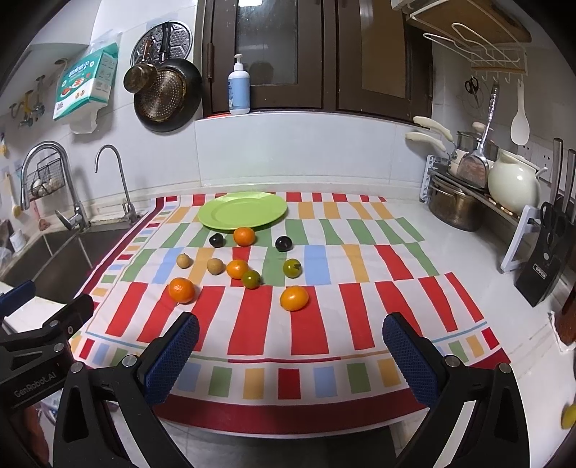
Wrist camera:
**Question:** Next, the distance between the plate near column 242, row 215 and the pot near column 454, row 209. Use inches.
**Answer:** ~22.6 in

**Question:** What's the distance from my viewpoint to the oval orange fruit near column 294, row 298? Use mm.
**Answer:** Estimated at 281 mm.

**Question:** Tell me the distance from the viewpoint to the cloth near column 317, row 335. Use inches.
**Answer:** It's roughly 10.1 in from the lens.

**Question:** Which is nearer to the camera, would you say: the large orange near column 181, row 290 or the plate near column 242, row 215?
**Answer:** Closer: the large orange

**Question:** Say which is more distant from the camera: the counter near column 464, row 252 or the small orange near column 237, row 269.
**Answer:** The counter is further.

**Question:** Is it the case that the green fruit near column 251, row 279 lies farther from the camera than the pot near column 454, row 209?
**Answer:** nope

